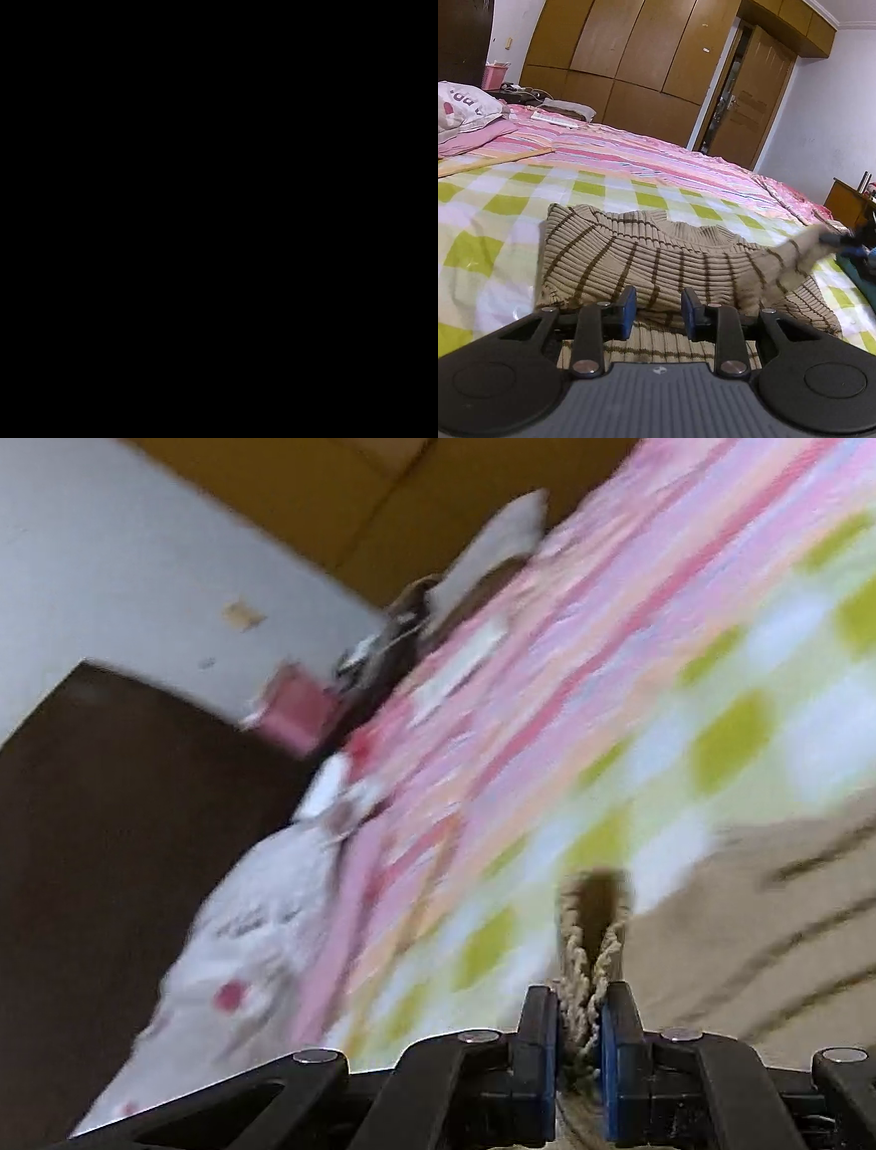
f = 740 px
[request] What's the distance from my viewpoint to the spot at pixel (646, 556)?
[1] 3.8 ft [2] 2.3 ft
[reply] [2]
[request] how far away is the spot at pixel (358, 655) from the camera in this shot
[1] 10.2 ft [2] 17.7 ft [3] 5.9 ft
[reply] [3]
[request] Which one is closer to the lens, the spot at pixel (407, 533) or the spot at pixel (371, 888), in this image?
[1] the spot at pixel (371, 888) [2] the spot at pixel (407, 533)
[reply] [1]
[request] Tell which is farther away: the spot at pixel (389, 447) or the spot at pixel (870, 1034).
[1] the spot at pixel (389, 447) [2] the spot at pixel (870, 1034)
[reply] [1]
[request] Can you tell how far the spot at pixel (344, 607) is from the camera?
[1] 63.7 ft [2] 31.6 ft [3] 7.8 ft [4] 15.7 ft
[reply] [3]
